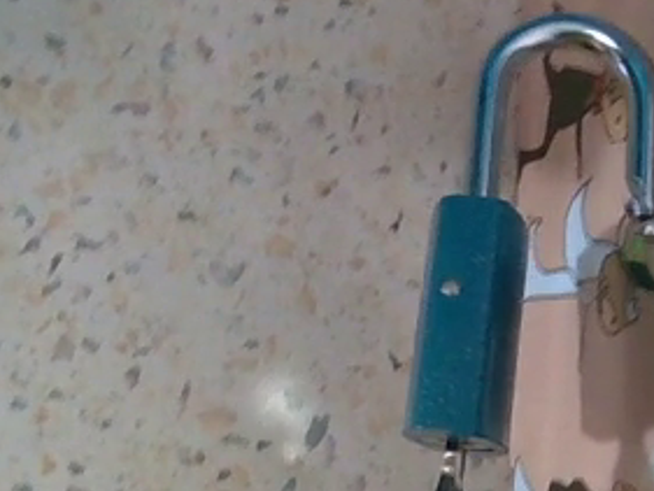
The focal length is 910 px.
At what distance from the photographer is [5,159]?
13.1 centimetres

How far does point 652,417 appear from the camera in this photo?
0.10 meters

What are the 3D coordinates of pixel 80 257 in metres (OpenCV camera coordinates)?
(-0.034, 0.002, 0.132)

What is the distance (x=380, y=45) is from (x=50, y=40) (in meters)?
0.05

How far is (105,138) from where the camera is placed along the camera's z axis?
0.13 metres

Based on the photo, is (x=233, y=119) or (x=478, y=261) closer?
(x=478, y=261)

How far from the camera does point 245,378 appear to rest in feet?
0.45

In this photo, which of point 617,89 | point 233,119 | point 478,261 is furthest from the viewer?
point 233,119

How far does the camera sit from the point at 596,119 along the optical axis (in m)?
0.12

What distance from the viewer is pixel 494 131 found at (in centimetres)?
9.6

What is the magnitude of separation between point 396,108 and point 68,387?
0.06 metres

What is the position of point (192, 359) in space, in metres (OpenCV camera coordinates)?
(-0.019, 0.016, 0.134)

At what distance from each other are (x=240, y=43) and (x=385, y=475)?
70 mm

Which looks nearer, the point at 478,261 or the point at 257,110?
the point at 478,261

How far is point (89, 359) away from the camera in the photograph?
0.13 metres

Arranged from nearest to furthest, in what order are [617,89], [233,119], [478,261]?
[478,261] < [617,89] < [233,119]

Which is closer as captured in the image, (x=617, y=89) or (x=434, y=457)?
(x=617, y=89)

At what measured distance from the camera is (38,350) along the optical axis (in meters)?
0.13

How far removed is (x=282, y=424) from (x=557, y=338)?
4.2 centimetres

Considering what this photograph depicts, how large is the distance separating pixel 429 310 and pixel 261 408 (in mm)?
53

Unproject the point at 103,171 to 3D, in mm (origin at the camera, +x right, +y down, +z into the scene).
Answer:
(-31, -11, 134)

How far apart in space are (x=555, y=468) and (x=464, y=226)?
2.06 inches

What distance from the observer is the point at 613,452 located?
0.365 ft
